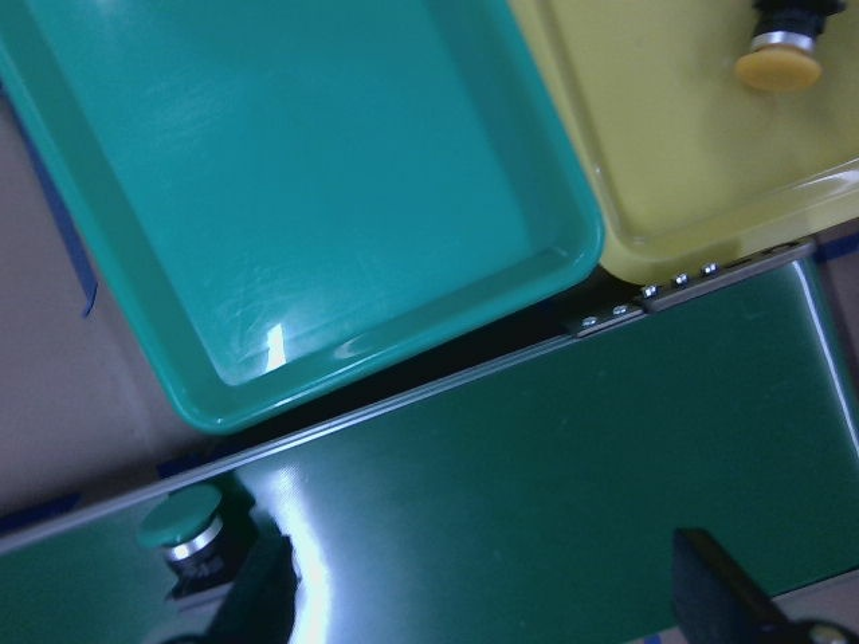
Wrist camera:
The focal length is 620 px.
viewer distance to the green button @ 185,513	296 mm.
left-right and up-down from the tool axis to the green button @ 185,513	129 mm to the left, 48 mm down.
